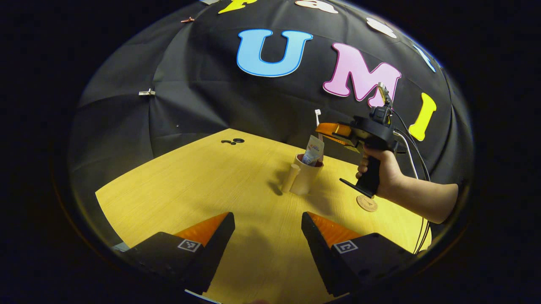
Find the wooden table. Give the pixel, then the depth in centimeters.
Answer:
(202,185), 29.2 centimeters

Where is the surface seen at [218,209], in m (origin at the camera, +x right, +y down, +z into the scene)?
(-0.103, 0.125, 0.242)

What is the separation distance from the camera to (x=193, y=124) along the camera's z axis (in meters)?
0.64

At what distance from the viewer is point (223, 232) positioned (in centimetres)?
10.5

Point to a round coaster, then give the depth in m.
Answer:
(367, 203), 0.324 m

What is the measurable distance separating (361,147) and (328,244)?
0.791ft

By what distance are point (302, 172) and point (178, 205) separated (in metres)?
0.29

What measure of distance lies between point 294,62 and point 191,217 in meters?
0.64

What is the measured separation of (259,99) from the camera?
1.838ft

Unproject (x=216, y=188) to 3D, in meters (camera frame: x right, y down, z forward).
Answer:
(-0.127, 0.090, 0.294)

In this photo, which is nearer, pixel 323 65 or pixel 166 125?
pixel 323 65

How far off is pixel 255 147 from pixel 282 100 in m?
0.26

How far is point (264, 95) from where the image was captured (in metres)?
0.54

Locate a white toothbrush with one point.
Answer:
[317,113]

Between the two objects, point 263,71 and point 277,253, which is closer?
point 277,253

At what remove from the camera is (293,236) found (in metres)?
0.21

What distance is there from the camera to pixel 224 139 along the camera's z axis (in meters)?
0.56

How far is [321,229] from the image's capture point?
3.98 inches

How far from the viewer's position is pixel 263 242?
0.631 feet

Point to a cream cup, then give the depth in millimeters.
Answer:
[304, 179], 314 millimeters

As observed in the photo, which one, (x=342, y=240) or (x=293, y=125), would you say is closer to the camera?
(x=342, y=240)

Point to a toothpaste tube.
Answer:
(314, 150)
